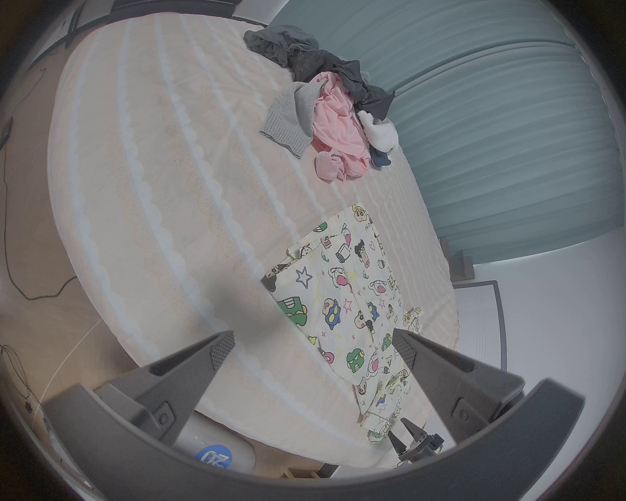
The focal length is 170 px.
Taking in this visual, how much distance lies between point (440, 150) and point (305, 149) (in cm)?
138.0

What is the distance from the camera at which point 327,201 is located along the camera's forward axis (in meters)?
0.319

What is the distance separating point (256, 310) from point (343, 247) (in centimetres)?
19.5

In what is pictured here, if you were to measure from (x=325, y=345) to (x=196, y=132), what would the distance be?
35.6cm

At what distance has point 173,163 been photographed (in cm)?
15.0

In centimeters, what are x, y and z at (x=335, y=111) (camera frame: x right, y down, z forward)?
(4.7, -28.5, 28.4)

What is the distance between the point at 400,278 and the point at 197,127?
59.4cm

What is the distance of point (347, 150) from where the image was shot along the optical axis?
319 millimetres

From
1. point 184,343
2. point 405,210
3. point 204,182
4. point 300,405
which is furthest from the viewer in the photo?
point 405,210

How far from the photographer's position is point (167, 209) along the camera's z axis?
0.144 meters

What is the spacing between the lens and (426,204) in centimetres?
133.8

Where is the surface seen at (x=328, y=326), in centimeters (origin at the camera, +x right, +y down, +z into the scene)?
(2.5, 11.6, 24.7)

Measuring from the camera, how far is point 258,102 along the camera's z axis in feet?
0.802

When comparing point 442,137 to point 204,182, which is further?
point 442,137

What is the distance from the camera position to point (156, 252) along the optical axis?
132 millimetres

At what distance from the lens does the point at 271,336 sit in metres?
0.197

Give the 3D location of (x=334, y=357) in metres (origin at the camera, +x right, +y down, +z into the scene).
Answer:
(0.036, 0.174, 0.247)

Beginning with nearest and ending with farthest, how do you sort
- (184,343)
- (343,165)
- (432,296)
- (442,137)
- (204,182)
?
(184,343) → (204,182) → (343,165) → (432,296) → (442,137)

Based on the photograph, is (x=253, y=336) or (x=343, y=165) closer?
(x=253, y=336)

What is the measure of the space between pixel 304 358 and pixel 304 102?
0.443 metres

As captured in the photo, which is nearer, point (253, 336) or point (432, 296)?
point (253, 336)

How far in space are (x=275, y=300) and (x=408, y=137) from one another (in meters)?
1.569

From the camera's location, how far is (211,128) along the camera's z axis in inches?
7.25
